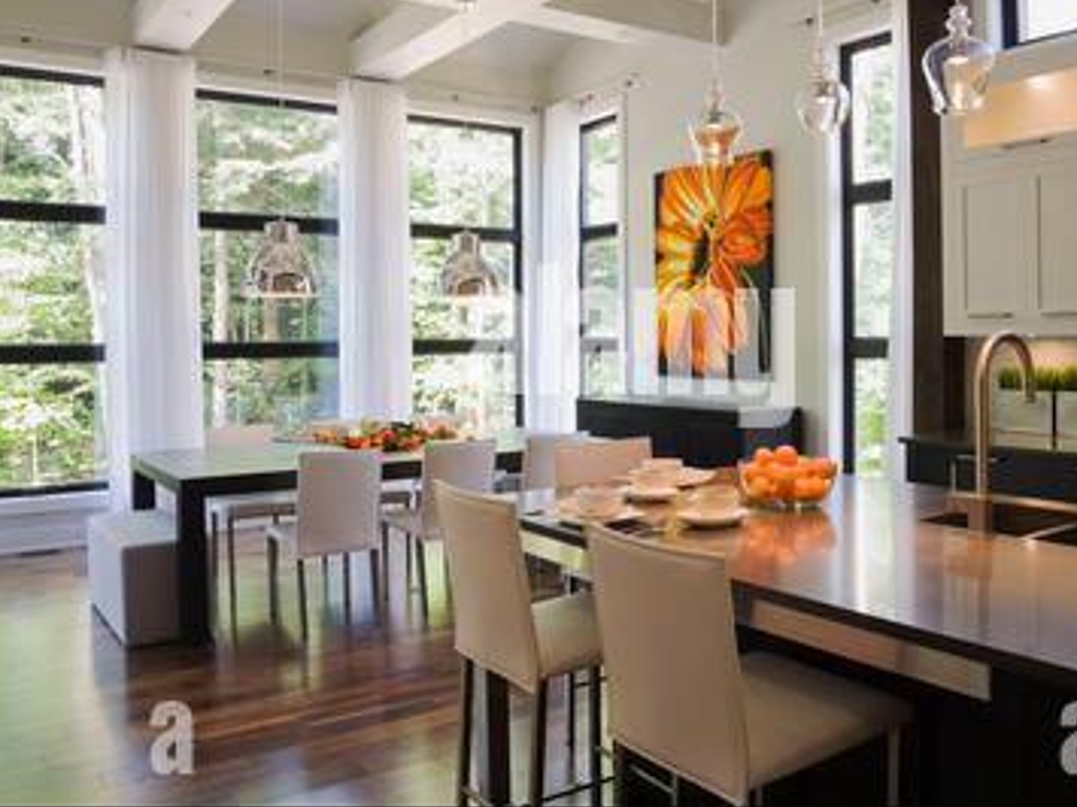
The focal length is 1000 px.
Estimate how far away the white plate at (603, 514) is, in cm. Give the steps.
Endpoints: (551, 513), (644, 516)
Physical size ≈ 23.8 cm
Apparent size = √((644 − 551)² + (516 − 513)²) = 93 px
Depth = focal length × physical size ÷ apparent size = 1000 × 23.8 ÷ 93 = 255.9 cm
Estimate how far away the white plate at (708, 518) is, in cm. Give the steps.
Endpoints: (676, 517), (746, 516)
Physical size ≈ 17.2 cm
Apparent size = √((746 − 676)² + (517 − 516)²) = 70 px
Depth = focal length × physical size ÷ apparent size = 1000 × 17.2 ÷ 70 = 245.7 cm
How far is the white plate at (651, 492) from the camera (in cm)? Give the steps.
Endpoints: (624, 493), (678, 495)
Physical size ≈ 15.0 cm
Apparent size = √((678 − 624)² + (495 − 493)²) = 54 px
Depth = focal length × physical size ÷ apparent size = 1000 × 15.0 ÷ 54 = 277.8 cm
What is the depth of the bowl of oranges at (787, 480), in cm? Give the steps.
Endpoints: (737, 468), (834, 482)
Physical size ≈ 26.9 cm
Apparent size = √((834 − 737)² + (482 − 468)²) = 98 px
Depth = focal length × physical size ÷ apparent size = 1000 × 26.9 ÷ 98 = 274.5 cm
